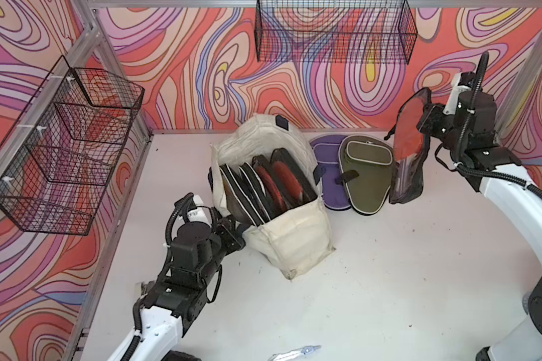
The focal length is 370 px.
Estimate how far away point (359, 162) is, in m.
1.09
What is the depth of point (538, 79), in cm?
106.1
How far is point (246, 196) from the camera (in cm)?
86.3
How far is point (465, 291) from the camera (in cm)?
91.3
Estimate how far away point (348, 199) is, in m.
1.02
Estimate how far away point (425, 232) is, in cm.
99.2
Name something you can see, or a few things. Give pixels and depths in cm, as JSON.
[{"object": "small foil wrapper", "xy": [279, 358], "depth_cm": 79.3}]
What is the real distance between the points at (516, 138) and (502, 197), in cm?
71.3
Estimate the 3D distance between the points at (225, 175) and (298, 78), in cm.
40.5
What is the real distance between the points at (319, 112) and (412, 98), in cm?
36.6
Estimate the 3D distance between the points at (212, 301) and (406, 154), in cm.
54.8
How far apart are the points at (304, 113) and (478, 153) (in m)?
0.68
